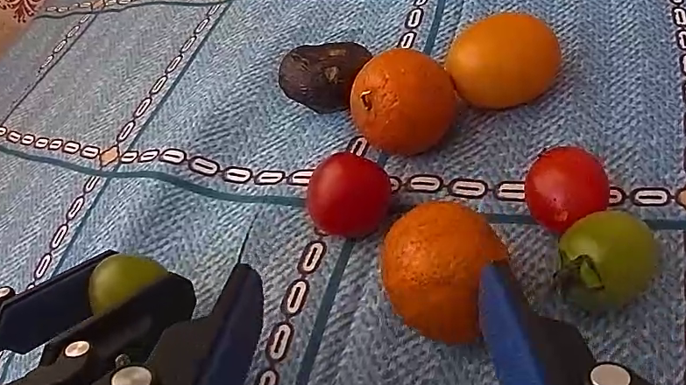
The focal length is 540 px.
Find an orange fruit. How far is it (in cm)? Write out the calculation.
Position in the image: (436, 253)
Edge pixels: (416, 329), (462, 205)
Size in pixels = √((462 - 416)² + (329 - 205)²) = 132 px
Physical size ≈ 3.5 cm
Depth = focal length × physical size / size in pixels = 540 × 3.5 / 132 = 14.3 cm
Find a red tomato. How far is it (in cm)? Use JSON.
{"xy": [568, 185], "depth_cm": 15.0}
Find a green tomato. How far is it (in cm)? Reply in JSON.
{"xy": [606, 248], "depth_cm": 12.8}
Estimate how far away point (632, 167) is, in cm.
16.9
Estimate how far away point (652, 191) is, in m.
0.160
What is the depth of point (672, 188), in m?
0.158
